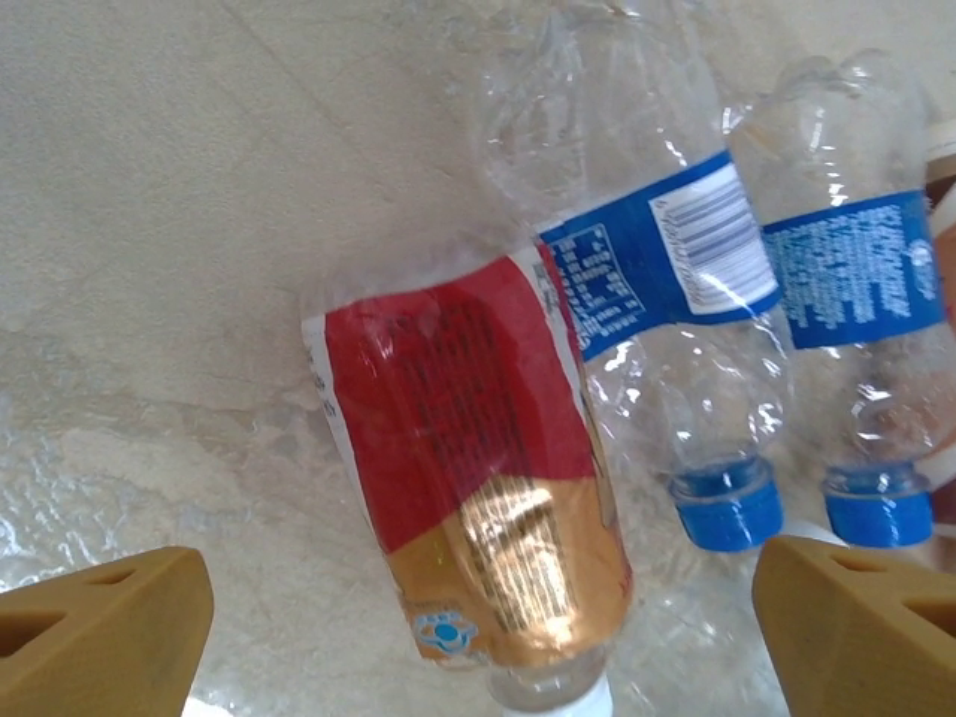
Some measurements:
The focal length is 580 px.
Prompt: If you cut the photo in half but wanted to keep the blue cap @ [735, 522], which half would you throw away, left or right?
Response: left

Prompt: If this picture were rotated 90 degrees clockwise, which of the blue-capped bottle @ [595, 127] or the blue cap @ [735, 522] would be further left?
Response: the blue cap

